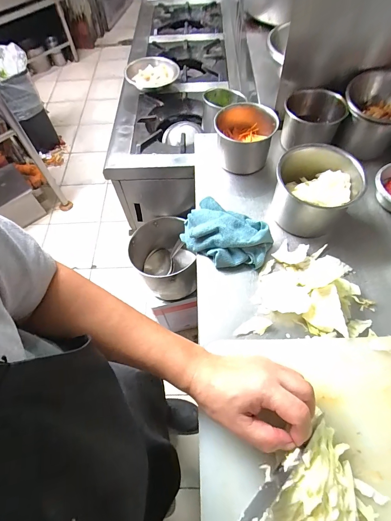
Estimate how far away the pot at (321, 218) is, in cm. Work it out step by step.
Opposite edges: (275, 189), (366, 189)
Actual span ≈ 15.6 cm
Span in pixels = 366 − 275 = 91 px
Focal length ≈ 280 px
Distance = focal length × actual span ÷ span in pixels = 280 × 15.6 ÷ 91 = 48.0 cm
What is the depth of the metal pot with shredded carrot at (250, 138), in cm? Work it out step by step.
Opposite edges: (246, 102), (246, 175)
Actual span ≈ 15.1 cm
Span in pixels = 175 − 102 = 73 px
Distance = focal length × actual span ÷ span in pixels = 280 × 15.1 ÷ 73 = 57.9 cm
